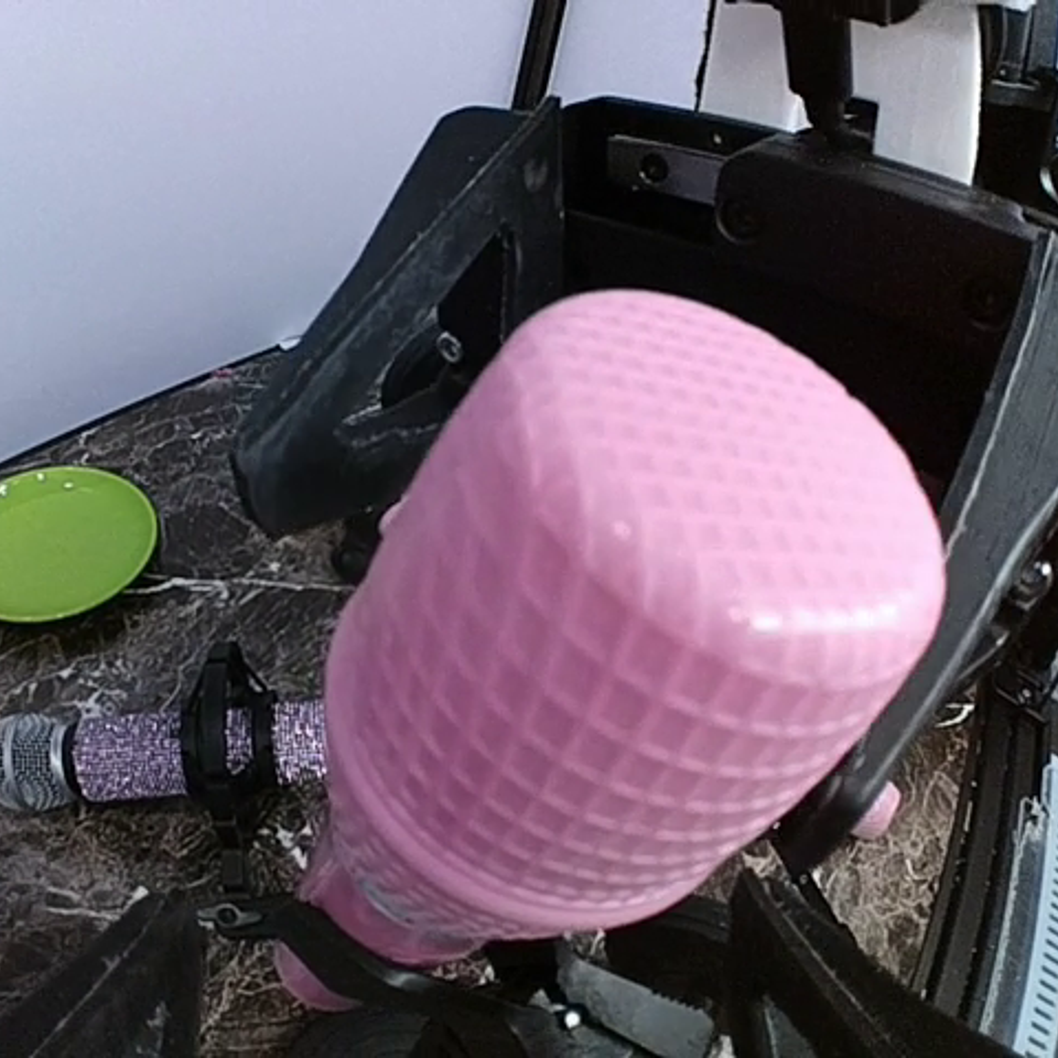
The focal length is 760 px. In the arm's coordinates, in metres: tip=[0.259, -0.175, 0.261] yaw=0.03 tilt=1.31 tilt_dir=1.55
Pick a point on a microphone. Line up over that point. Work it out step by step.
Microphone: pixel (653, 585)
Going straight down, the gripper lands at: (465, 933)
Gap right in the image ≈ -0.002 m
Gap up in the image ≈ -0.006 m (measured parallel to the ground, though from here the point appears above the landing spot)
Image right, in the arm's axes = (cos(yaw), sin(yaw)) = (cos(0.03), sin(0.03)) = (1.000, 0.030)
Image up, in the arm's axes = (-sin(yaw), cos(yaw)) = (-0.030, 1.000)
Move = gap right × image right + gap up × image up = -0.002 × (1.000, 0.030) + (-0.006) × (-0.030, 1.000) = (-0.002, -0.006) m
Target = tip + move = (0.259, -0.175) + (-0.002, -0.006) = (0.257, -0.181) m
Length of the move = √((-0.002)² + (-0.006)²) = 0.006 m
Lined up before moving (within 0.02 m)? 0.006 < 0.02, so yes
